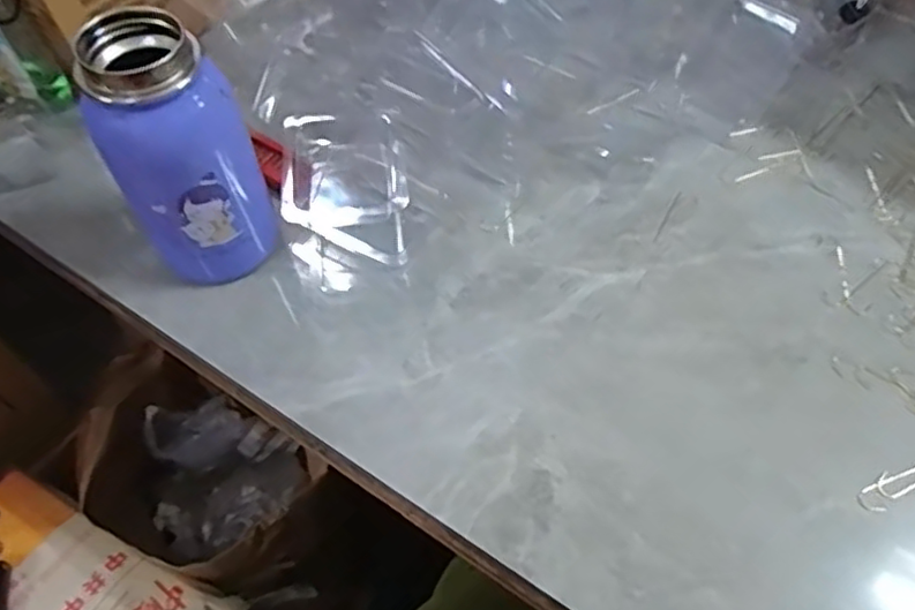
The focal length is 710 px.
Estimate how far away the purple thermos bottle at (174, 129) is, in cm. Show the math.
Edge pixels: (109, 11), (244, 277)
Actual size: about 16.4 cm
Size in pixels = sqrt((244 - 109)^2 + (277 - 11)^2) = 298 px
Distance from the camera = focal length * actual size / size in pixels = 710 * 16.4 / 298 = 39.1 cm
